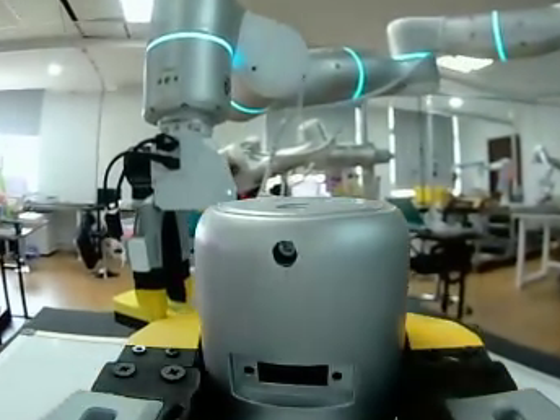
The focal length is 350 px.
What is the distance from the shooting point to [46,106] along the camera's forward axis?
3.879m

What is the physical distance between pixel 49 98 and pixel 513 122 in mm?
6833

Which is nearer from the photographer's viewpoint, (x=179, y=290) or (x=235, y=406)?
(x=235, y=406)

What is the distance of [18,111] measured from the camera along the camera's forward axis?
12.329ft

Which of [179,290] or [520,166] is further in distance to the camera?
[520,166]

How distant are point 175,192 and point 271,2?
2.983 meters

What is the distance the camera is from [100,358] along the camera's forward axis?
0.356 metres

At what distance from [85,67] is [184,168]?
4.421 meters

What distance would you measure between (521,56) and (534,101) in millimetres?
4532

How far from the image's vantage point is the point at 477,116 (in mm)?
4512

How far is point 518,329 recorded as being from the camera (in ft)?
6.020

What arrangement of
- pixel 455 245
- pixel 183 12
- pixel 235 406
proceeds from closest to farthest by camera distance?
pixel 235 406 < pixel 183 12 < pixel 455 245

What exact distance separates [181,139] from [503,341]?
18.68 inches

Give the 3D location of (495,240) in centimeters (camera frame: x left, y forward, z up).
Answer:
(-284.4, 395.2, -48.0)

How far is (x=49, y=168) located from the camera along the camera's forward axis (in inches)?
154.48

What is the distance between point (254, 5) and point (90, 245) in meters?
3.212

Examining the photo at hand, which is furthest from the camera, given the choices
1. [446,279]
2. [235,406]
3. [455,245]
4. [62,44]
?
[62,44]

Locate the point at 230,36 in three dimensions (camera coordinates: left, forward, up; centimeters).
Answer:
(5.7, 33.9, 18.6)

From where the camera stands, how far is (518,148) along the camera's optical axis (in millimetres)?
4302

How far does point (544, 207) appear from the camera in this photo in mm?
2808

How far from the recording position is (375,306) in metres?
0.070

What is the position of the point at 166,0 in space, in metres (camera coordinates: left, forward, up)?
(0.127, 0.306, 0.218)

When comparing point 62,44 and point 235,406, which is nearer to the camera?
point 235,406
